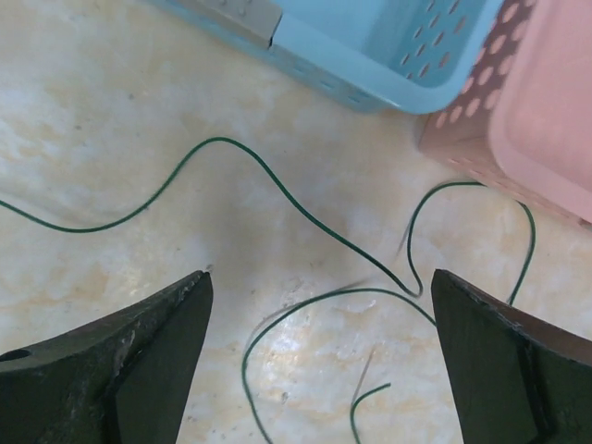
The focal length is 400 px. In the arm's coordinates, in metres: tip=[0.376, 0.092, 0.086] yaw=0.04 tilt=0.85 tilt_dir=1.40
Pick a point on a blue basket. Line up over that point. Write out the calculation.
Blue basket: at (385, 53)
Spot straight below the gripper: (293, 256)
Error right in the image ≈ 0.048 m
Error up in the image ≈ 0.110 m
Image right, in the arm's axes = (cos(yaw), sin(yaw)) = (cos(0.04), sin(0.04)) = (0.999, 0.040)
Image up, in the arm's axes = (-sin(yaw), cos(yaw)) = (-0.040, 0.999)
Move = error right × image right + error up × image up = 0.048 × (0.999, 0.040) + 0.110 × (-0.040, 0.999) = (0.044, 0.112) m
New position = tip + move = (0.376, 0.092) + (0.044, 0.112) = (0.420, 0.204) m
Distance to move = √(0.044² + 0.112²) = 0.120 m
Lined up before moving (within 0.02 m)? 0.120 ≥ 0.02, so no
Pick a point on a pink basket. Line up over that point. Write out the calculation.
Pink basket: at (553, 129)
Spot straight below the gripper: (293, 256)
Error right in the image ≈ 0.158 m
Error up in the image ≈ 0.076 m
Image right, in the arm's axes = (cos(yaw), sin(yaw)) = (cos(0.04), sin(0.04)) = (0.999, 0.040)
Image up, in the arm's axes = (-sin(yaw), cos(yaw)) = (-0.040, 0.999)
Move = error right × image right + error up × image up = 0.158 × (0.999, 0.040) + 0.076 × (-0.040, 0.999) = (0.155, 0.082) m
New position = tip + move = (0.376, 0.092) + (0.155, 0.082) = (0.531, 0.174) m
Distance to move = √(0.155² + 0.082²) = 0.175 m
Lined up before moving (within 0.02 m)? 0.175 ≥ 0.02, so no
